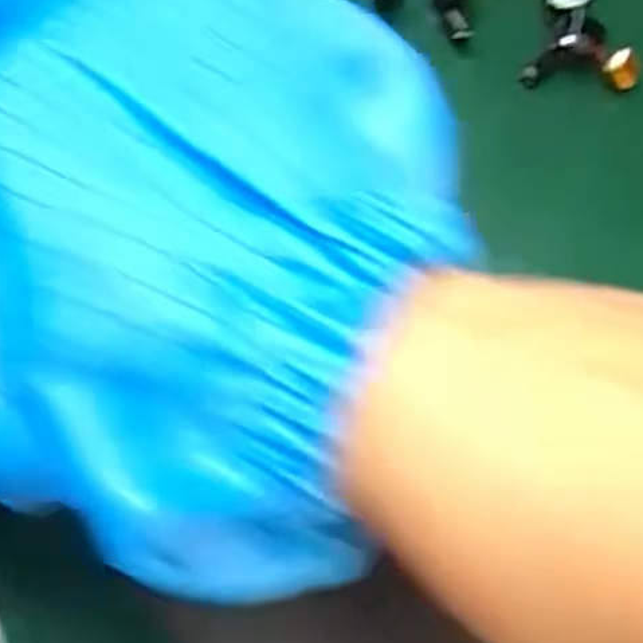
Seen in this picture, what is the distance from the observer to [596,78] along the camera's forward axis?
33.9 centimetres

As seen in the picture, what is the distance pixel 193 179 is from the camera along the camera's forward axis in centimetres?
15.2

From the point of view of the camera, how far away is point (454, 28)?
1.148 ft

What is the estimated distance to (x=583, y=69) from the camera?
1.115 ft

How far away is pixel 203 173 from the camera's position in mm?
152

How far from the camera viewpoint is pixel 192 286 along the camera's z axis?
0.486ft

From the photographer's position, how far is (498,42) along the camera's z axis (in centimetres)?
34.8

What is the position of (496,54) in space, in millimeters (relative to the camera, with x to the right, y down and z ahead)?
(58, -88, 347)

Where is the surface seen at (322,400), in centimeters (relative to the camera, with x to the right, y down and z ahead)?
(0.0, 1.1, 14.3)

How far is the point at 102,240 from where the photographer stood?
153 millimetres

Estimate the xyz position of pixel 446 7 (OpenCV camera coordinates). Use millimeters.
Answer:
(43, -106, 357)

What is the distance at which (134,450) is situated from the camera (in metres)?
0.146
